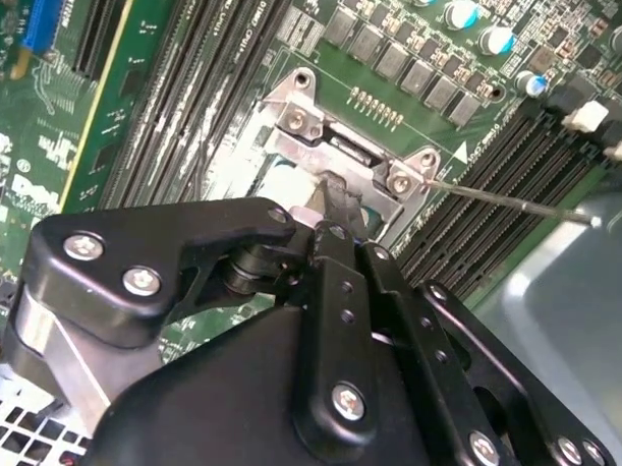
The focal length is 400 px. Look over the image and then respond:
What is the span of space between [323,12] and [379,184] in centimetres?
6.5

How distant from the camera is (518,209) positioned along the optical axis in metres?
0.165

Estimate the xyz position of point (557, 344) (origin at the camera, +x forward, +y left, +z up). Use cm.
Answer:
(14.8, -9.0, -4.1)

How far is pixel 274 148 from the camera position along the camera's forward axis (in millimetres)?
152

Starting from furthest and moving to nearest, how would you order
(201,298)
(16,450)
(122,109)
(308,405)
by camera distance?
(16,450), (122,109), (201,298), (308,405)

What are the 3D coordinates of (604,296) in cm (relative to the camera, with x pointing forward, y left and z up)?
(14.1, -10.3, -2.2)

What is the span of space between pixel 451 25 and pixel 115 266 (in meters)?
0.126

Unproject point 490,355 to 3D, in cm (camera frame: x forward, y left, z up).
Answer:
(10.3, -4.6, -3.1)

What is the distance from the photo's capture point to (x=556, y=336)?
0.150 metres

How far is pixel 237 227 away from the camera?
99 mm

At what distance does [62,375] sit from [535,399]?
0.098m

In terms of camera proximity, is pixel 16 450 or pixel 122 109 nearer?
pixel 122 109

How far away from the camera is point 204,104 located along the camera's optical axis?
0.149m

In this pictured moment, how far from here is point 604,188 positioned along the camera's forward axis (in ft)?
0.520

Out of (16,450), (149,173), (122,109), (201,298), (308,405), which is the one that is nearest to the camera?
(308,405)

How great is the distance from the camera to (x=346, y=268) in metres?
0.102

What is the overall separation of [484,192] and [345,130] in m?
0.062

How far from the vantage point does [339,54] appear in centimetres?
14.0

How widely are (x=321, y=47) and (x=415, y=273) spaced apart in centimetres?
10.1

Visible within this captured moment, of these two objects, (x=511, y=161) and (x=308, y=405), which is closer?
(x=308, y=405)

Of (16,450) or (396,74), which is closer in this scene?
(396,74)

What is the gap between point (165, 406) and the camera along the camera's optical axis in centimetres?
5.6

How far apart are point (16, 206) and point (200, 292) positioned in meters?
0.127
